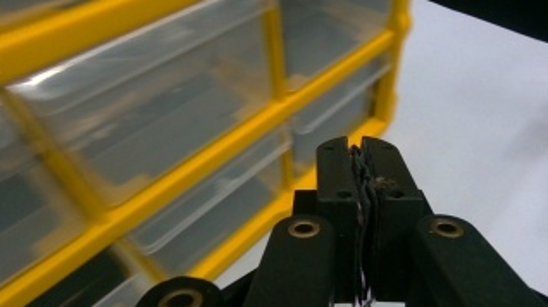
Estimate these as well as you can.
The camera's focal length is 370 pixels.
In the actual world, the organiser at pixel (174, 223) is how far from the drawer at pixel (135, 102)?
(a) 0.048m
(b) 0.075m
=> b
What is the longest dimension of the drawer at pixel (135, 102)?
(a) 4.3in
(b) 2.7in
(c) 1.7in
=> a
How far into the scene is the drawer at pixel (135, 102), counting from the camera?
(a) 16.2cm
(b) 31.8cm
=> a
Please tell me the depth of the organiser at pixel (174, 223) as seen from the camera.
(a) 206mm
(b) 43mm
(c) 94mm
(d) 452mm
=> a
